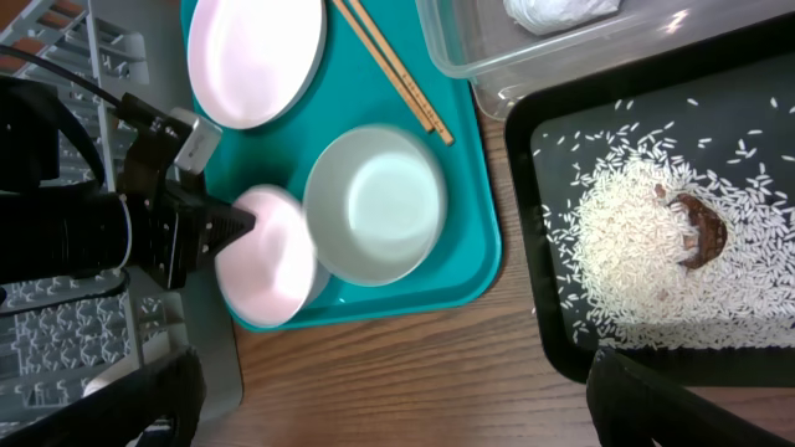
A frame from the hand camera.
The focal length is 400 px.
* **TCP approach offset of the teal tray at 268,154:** 34 centimetres
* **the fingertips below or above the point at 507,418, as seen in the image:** above
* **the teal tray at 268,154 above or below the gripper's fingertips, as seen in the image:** above
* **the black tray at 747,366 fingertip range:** 25 centimetres
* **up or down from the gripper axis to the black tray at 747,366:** down
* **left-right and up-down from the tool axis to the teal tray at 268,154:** 13 centimetres left, 4 centimetres down
